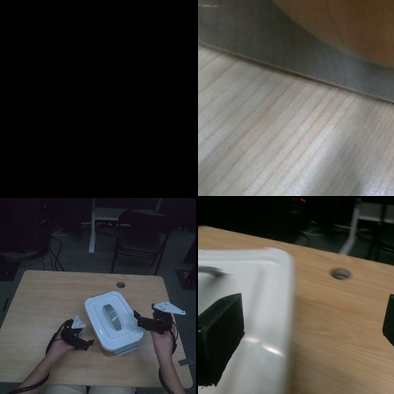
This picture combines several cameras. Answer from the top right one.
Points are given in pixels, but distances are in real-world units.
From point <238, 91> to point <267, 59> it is 21 millimeters.
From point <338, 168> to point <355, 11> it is 71 millimeters.
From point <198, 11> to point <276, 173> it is 79 millimeters.
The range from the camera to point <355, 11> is 85 millimeters.
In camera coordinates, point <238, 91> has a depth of 137 millimeters.
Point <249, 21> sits 101 millimeters from the camera.
